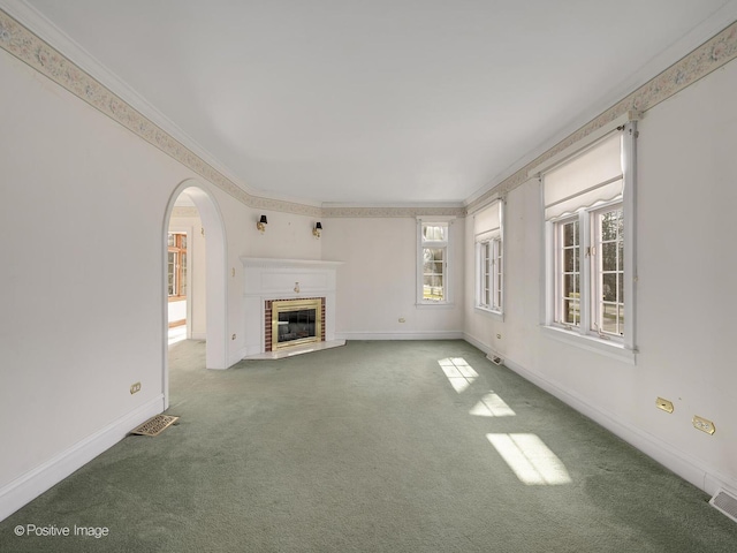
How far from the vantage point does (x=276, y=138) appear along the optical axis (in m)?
3.45

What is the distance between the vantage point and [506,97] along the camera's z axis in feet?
8.64

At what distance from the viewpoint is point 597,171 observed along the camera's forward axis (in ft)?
9.17

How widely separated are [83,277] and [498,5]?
3012mm

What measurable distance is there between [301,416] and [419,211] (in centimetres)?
458

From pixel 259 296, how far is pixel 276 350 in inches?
37.3

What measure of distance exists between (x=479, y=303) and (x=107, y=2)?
5.65m

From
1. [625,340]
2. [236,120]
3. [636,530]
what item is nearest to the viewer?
[636,530]

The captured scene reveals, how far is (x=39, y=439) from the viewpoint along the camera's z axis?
1914mm

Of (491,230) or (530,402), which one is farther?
(491,230)

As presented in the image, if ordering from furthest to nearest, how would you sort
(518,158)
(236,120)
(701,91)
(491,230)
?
(491,230), (518,158), (236,120), (701,91)

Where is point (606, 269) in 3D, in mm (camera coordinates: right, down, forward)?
(2122, -67, 2908)

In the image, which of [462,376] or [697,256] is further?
[462,376]

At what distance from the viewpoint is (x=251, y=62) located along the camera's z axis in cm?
221

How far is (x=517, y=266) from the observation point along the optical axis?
422cm

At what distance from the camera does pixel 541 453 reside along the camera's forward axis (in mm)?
2350

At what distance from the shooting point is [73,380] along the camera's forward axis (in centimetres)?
212

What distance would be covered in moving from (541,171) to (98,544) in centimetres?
450

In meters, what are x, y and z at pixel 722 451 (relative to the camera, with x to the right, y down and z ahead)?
(2.01, 0.99, 1.85)

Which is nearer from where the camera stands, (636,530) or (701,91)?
(636,530)

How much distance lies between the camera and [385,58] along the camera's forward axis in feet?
7.09

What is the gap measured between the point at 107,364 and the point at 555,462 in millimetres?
3280

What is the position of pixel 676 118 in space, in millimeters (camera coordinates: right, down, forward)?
(1985, -1020, 2100)
